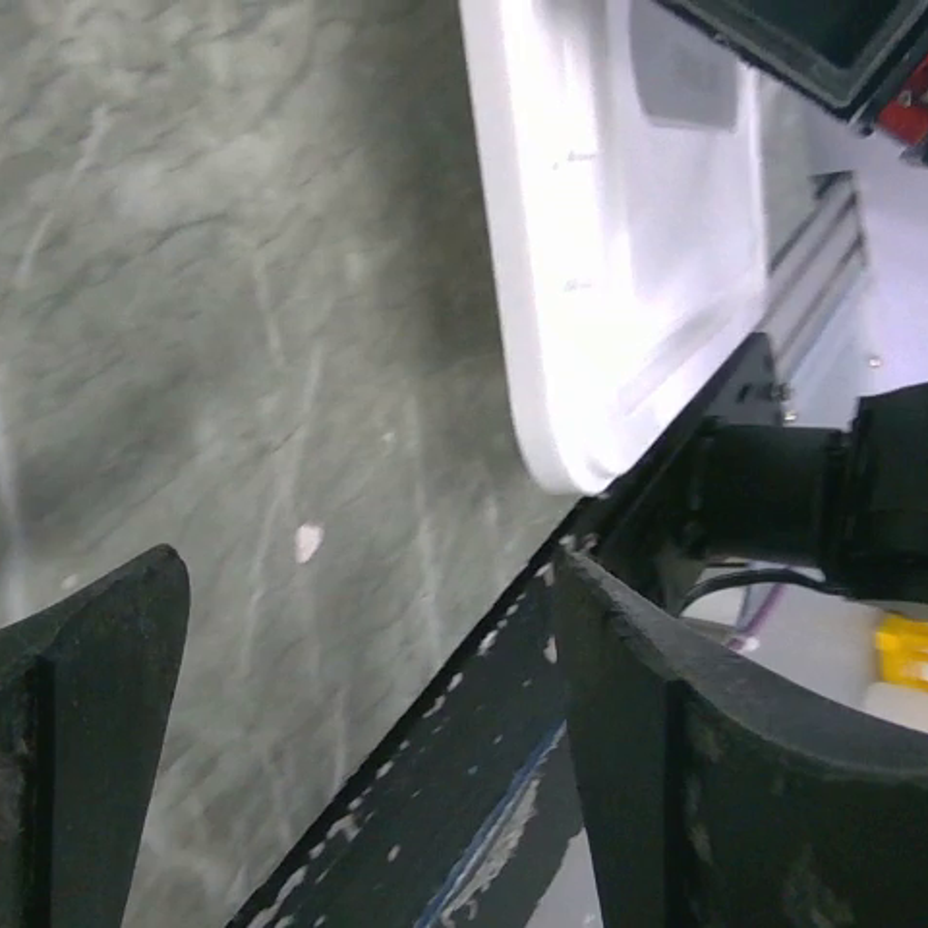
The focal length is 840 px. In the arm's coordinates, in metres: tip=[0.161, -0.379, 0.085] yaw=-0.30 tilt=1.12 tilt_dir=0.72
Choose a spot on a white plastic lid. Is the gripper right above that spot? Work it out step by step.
White plastic lid: at (611, 97)
Going straight down, the gripper lands at: (146, 537)
Gap right in the picture ~ 0.098 m
Gap up in the picture ~ 0.118 m
Picture right, in the arm's axes = (cos(yaw), sin(yaw)) = (cos(-0.30), sin(-0.30)) = (0.955, -0.296)
Picture up, in the arm's axes = (-sin(yaw), cos(yaw)) = (0.296, 0.955)
Move = gap right * picture right + gap up * picture up = 0.098 * (0.955, -0.296) + 0.118 * (0.296, 0.955) = (0.129, 0.084) m
Goal = tip + move = (0.161, -0.379) + (0.129, 0.084) = (0.290, -0.295) m
Length of the move = sqrt(0.129**2 + 0.084**2) = 0.154 m
Lined up (within 0.02 m)? 0.154 >= 0.02, so no
